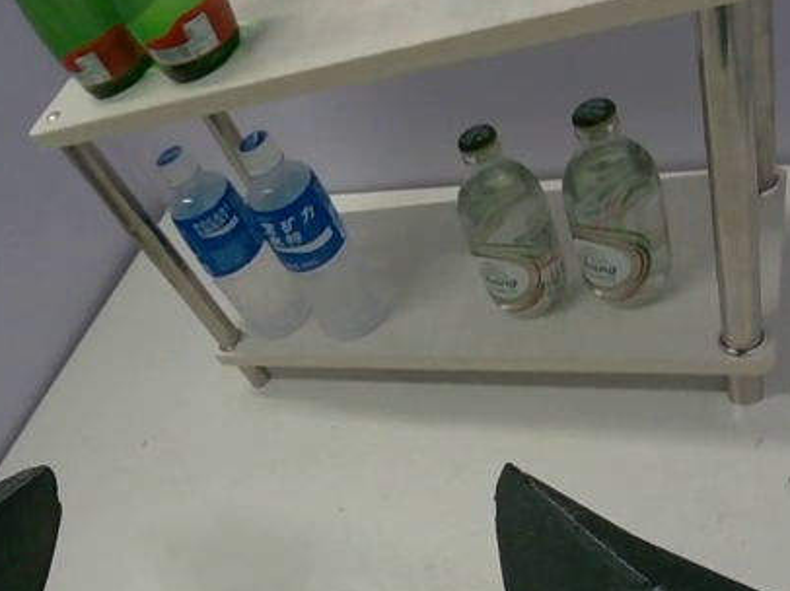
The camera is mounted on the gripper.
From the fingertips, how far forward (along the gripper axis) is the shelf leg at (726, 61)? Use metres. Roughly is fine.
Around 0.28 metres.
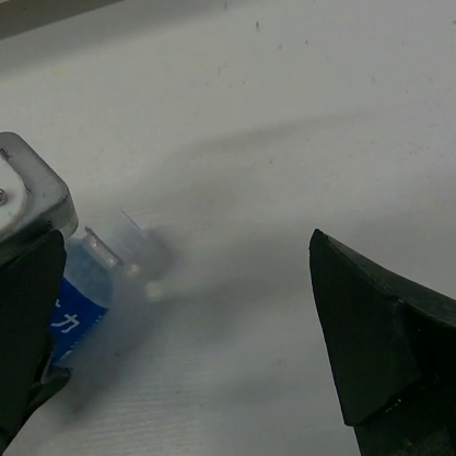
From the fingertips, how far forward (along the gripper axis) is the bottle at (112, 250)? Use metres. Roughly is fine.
Around 0.07 metres.
